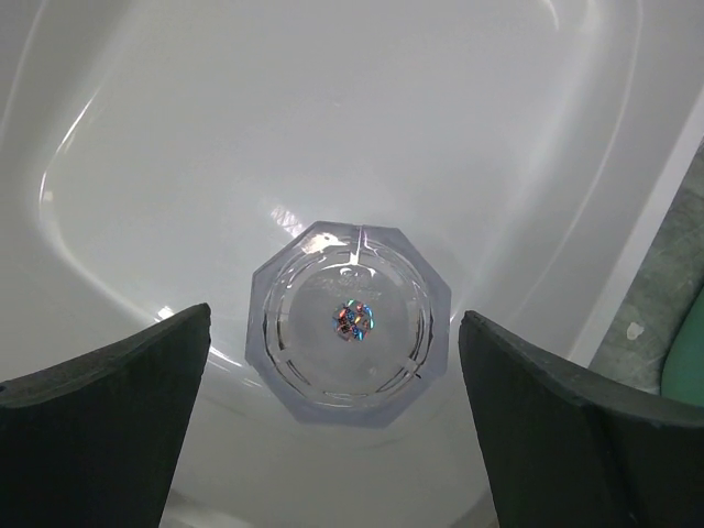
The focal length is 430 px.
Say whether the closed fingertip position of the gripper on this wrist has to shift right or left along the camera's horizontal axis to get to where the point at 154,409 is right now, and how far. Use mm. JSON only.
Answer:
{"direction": "left", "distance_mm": 44}

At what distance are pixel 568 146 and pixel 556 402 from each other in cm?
18.9

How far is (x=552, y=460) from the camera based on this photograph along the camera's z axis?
3.12 inches

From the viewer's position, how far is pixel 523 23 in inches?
9.54

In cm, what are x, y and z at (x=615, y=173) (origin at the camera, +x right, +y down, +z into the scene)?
(11.4, -4.0, 18.4)

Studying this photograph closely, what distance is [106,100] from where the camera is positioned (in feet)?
0.728

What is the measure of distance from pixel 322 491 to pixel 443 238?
0.437 feet

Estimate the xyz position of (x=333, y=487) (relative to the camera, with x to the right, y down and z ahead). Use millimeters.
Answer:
(-7, 87, 169)

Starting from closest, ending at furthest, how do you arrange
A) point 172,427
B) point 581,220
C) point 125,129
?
1. point 172,427
2. point 581,220
3. point 125,129

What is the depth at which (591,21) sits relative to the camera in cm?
24.2

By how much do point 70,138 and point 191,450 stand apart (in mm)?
168

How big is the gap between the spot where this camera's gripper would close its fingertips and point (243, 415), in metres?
0.083

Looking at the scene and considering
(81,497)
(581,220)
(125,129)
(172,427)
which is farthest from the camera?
(125,129)

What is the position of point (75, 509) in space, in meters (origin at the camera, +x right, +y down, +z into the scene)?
(-0.051, 0.045, 0.079)

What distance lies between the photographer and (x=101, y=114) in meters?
0.221

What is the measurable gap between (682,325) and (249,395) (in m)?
0.232

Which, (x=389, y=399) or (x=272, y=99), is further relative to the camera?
(x=272, y=99)

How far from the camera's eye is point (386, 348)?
0.447 feet

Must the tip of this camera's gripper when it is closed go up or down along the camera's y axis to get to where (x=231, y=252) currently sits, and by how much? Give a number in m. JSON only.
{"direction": "up", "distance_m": 0.025}

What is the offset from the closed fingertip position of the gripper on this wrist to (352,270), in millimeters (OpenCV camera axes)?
(7, -17, -14)

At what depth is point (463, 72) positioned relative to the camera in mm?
237

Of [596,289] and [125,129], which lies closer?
[596,289]

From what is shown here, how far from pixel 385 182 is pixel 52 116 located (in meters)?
0.171

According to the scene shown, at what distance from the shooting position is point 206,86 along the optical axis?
0.227 metres

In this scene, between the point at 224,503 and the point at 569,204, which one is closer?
the point at 224,503

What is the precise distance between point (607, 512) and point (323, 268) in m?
0.092

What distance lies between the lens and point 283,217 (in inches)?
8.79
